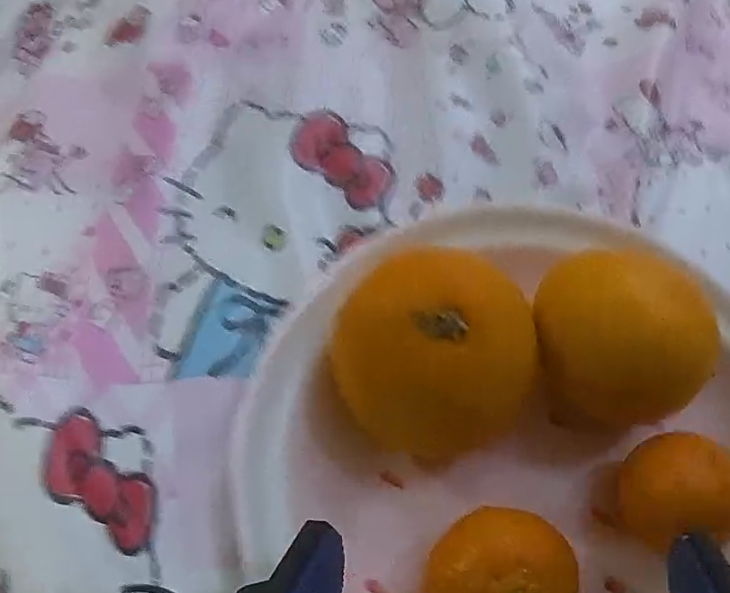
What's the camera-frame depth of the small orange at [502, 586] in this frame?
12.3 cm
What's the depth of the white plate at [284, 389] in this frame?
16.6 cm
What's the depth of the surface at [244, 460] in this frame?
15.2 cm
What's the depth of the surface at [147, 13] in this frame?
27.4 cm
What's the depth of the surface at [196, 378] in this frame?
17.9 cm
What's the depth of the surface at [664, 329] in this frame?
14.4 cm
